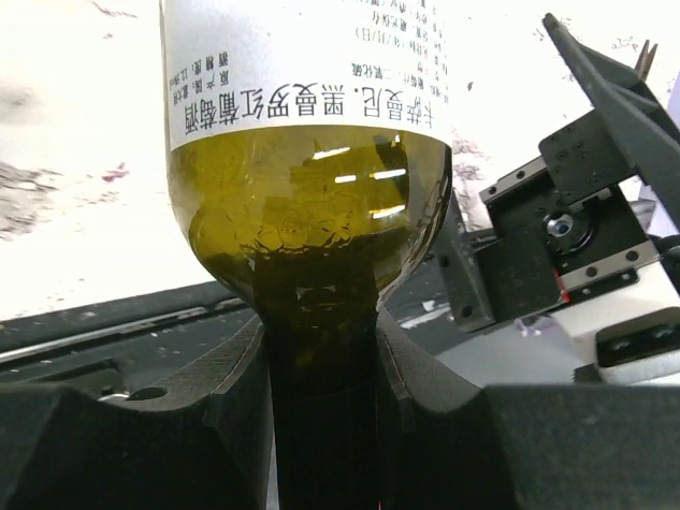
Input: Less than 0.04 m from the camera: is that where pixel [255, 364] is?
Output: no
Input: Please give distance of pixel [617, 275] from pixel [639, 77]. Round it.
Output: about 11 cm
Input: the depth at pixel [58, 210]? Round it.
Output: about 22 cm
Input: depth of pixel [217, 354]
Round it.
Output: about 10 cm
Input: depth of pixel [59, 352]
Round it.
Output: about 25 cm
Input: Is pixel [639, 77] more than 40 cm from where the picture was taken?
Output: no
